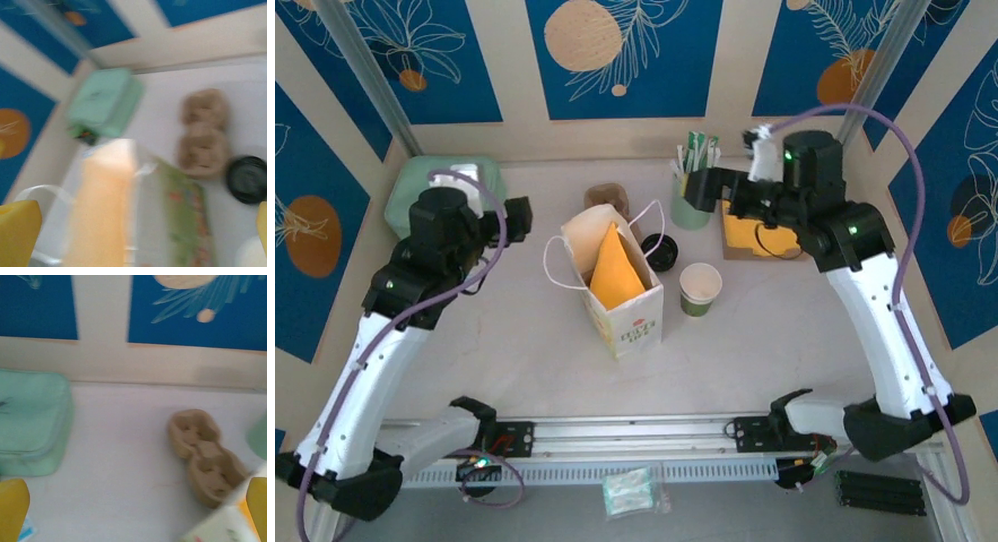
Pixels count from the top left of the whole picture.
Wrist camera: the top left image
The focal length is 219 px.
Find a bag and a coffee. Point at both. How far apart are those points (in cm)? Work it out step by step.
Bag: pixel (136, 217), depth ≈ 25.6 cm
Coffee: pixel (249, 178), depth ≈ 42.4 cm
Offset across the image ≈ 21.5 cm
Depth offset = 42.4 − 25.6 = 16.8 cm
Total distance = √(offset across the image² + depth offset²) = √(21.5² + 16.8²) = 27.3 cm
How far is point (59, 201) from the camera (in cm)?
76.0
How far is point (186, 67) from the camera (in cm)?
72.5
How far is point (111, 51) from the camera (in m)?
0.851
